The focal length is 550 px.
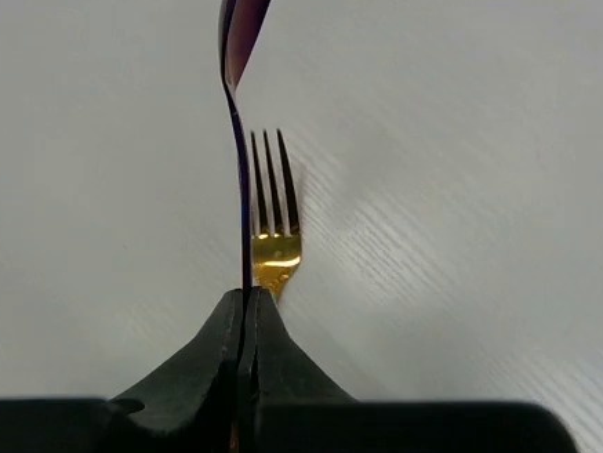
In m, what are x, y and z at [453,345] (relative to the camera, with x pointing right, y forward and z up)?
(0.062, 0.226, -0.049)

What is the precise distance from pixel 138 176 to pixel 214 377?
19.5 centimetres

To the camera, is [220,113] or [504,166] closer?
[504,166]

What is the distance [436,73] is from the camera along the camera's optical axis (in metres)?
0.248

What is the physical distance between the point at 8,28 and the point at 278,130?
6.69 inches

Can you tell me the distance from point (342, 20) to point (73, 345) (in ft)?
0.660

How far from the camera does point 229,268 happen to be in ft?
0.813

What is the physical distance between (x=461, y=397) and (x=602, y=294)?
6.8 cm

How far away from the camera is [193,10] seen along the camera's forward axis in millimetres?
275

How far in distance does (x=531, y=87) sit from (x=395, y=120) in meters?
0.059

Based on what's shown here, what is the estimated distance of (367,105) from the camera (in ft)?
0.822

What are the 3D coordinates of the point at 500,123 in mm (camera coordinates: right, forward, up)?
(85, 239, 44)

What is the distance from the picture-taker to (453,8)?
9.92 inches

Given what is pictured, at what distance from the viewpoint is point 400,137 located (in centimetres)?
24.5

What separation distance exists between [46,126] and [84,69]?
36 mm

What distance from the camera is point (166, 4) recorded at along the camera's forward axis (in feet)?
0.914

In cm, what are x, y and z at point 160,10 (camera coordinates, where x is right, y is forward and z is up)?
(-7.3, 27.8, 11.2)

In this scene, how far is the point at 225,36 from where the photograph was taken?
0.424ft

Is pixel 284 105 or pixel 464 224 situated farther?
pixel 284 105

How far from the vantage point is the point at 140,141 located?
0.267 meters

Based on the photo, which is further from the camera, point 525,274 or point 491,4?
point 491,4
